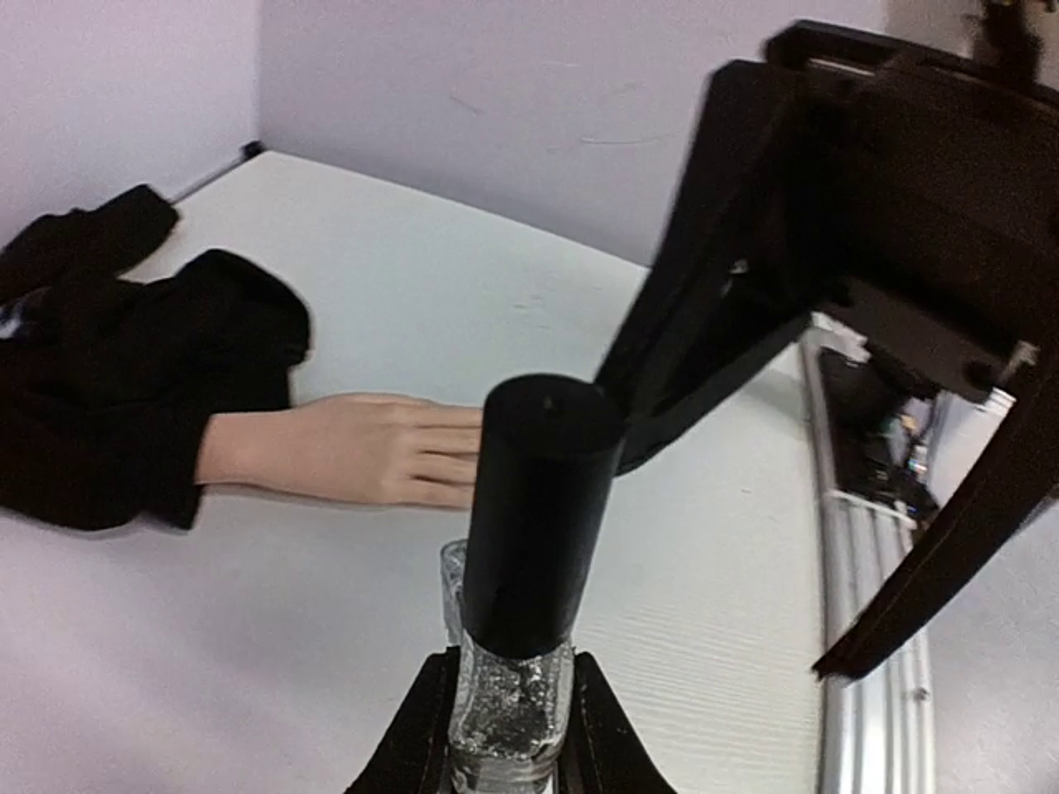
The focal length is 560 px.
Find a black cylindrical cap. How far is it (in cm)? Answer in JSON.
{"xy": [553, 430], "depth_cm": 5.5}
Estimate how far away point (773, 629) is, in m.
0.327
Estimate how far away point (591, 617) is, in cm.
31.4
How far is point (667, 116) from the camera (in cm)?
53.7
